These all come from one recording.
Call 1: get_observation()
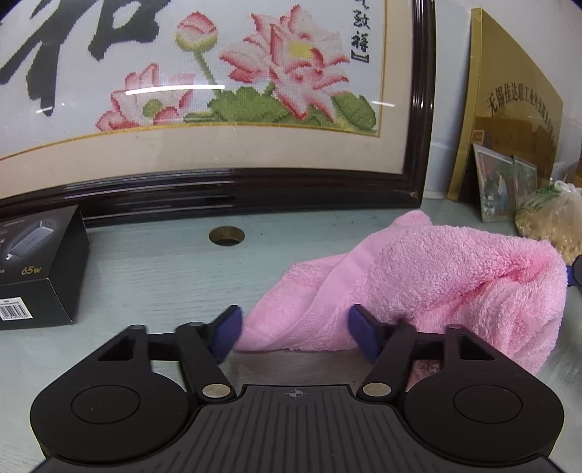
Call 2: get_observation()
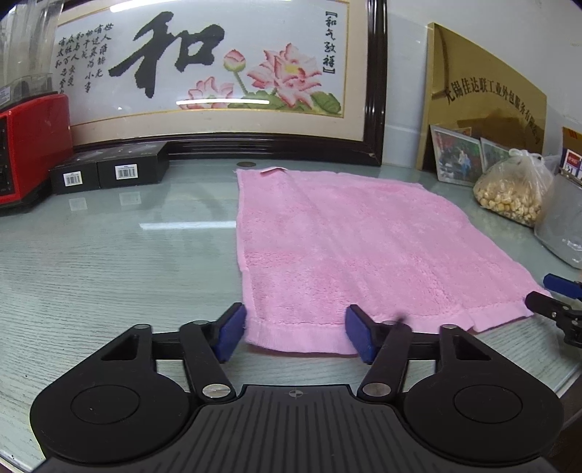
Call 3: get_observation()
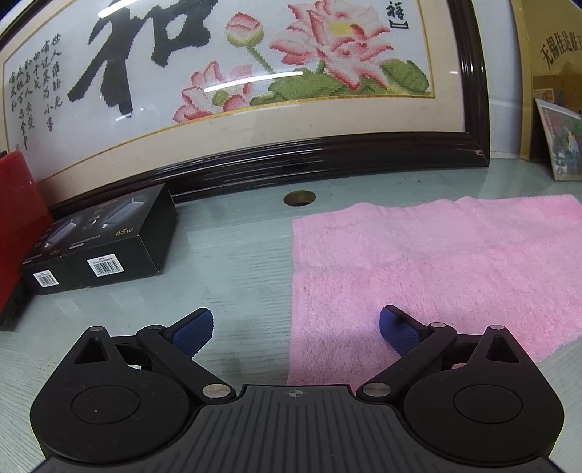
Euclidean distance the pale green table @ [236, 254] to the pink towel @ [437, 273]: 163 millimetres.
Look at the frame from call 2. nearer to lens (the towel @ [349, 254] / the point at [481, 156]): The towel @ [349, 254].
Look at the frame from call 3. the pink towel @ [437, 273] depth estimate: 170 millimetres.
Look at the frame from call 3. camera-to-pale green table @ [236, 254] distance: 234 millimetres.
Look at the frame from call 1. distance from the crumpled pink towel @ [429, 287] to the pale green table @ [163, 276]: 191 millimetres.
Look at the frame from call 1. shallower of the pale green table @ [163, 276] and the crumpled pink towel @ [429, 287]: The crumpled pink towel.
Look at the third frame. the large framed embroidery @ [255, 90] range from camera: 273 millimetres.
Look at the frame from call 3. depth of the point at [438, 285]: 161 millimetres.
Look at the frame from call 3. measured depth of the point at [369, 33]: 241 millimetres.
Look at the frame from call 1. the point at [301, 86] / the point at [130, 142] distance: 188 millimetres.
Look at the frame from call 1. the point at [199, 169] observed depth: 258 millimetres.
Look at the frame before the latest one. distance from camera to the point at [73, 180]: 310 millimetres.
